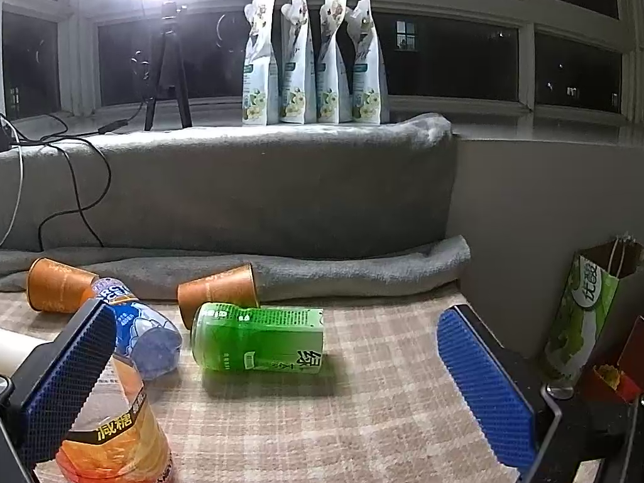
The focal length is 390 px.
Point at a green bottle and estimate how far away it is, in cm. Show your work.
Pixel: (232, 338)
Edge pixels: (191, 336), (323, 339)
Size in pixels = sqrt((323 - 191)**2 + (339 - 336)**2) = 132 px
Actual size ~ 11.6 cm
Depth = focal length * actual size / size in pixels = 390 * 11.6 / 132 = 34.3 cm
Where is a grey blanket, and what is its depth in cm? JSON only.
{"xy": [154, 275], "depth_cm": 46.5}
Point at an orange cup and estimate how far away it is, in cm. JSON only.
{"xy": [228, 287], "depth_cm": 39.5}
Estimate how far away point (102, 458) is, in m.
0.173
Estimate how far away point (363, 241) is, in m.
0.509
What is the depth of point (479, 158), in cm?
48.3
